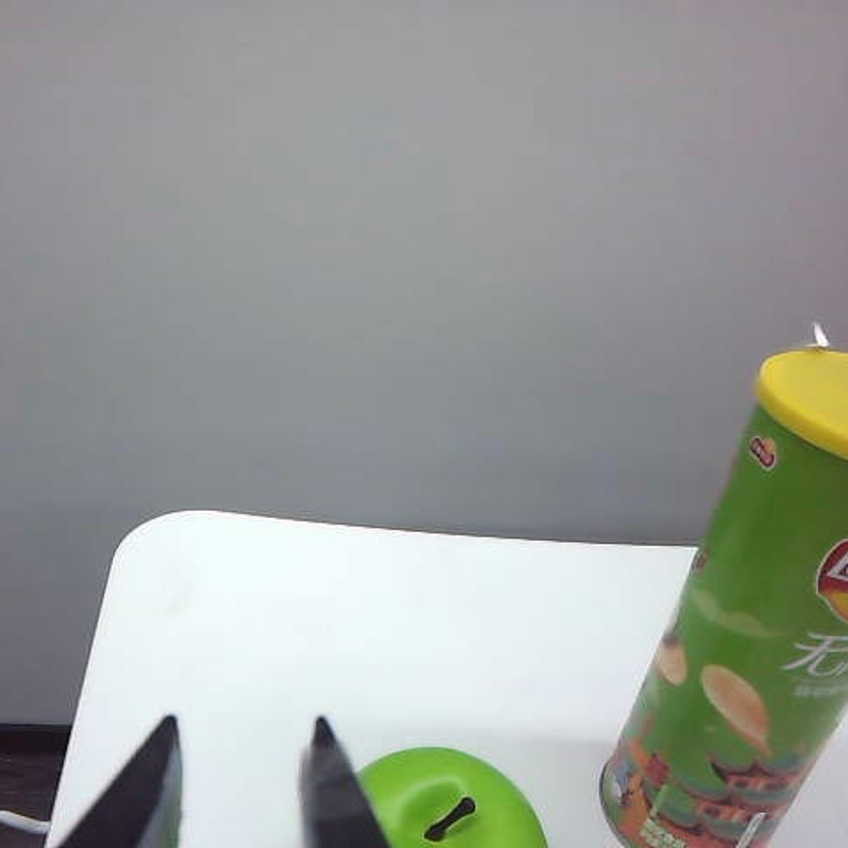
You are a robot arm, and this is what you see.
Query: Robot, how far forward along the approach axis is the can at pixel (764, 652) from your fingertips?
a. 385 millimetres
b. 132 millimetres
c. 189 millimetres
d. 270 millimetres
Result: b.
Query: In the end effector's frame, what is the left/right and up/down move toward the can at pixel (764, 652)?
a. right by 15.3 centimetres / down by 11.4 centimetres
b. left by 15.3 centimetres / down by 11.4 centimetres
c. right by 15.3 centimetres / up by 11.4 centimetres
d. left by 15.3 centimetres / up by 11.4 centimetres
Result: a.
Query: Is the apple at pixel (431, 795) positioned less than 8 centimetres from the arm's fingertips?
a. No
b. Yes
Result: a.
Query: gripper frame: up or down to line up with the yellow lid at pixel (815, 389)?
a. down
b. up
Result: a.
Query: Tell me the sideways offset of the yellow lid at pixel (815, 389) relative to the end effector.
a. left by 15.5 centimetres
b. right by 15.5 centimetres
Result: b.
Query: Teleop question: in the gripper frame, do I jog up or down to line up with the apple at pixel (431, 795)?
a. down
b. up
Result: a.
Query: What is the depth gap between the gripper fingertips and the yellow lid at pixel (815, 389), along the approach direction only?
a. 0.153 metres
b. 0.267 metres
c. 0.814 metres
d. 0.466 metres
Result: a.
